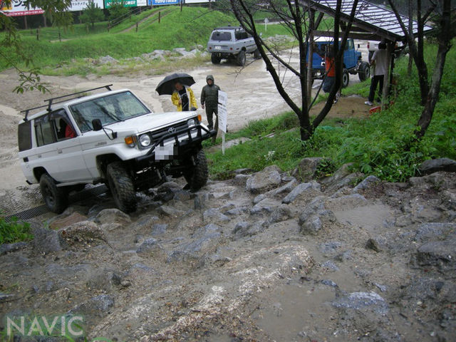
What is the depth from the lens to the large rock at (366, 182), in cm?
590.2
